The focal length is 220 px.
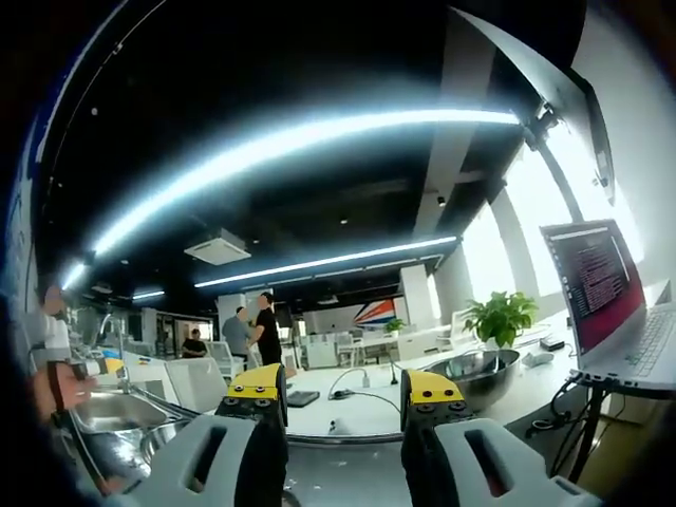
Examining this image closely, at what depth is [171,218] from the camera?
8.623ft

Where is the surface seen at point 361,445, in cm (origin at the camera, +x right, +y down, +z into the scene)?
(2.3, 35.3, 32.0)

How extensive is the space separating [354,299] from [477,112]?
5.003 m

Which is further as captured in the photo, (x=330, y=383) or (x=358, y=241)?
(x=358, y=241)

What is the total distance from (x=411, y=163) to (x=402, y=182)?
1.290 ft

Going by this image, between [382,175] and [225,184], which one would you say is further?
[382,175]

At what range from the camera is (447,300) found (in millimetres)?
5998

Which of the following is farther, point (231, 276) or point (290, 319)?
point (231, 276)

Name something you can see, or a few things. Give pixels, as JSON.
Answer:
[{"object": "sink", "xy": [111, 412]}, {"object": "faucet", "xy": [120, 350]}, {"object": "steel bowl", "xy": [476, 376]}, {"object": "open laptop", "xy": [607, 290]}]

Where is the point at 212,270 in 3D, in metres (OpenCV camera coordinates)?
(-3.136, 0.231, 4.442)

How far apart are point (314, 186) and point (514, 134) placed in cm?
302.5

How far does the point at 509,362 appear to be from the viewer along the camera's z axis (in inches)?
17.00

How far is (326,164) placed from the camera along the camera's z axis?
2.637 metres

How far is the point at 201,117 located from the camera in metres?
1.594

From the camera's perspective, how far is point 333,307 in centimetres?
572.2

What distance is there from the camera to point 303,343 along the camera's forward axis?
5.749 meters

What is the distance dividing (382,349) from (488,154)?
4.196 meters

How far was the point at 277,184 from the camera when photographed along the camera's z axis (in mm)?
2755
